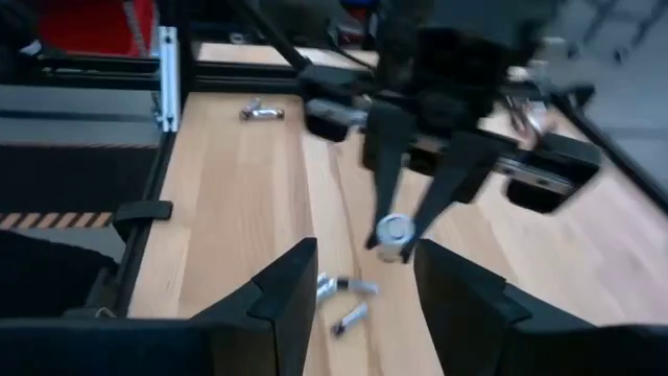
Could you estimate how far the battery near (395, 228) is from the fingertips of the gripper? 4.8 cm
